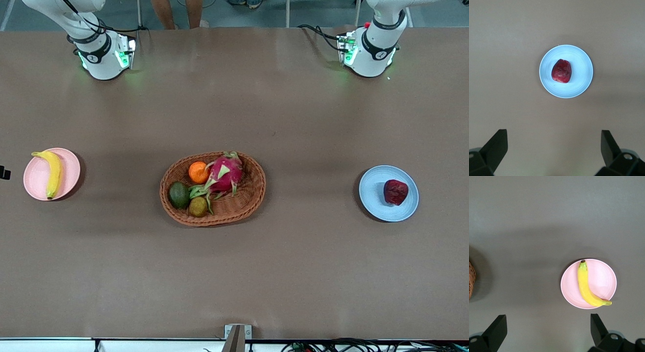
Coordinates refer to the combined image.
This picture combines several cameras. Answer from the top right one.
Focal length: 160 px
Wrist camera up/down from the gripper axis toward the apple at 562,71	up
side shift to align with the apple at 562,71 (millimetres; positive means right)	+2
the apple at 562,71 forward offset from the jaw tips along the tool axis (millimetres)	366
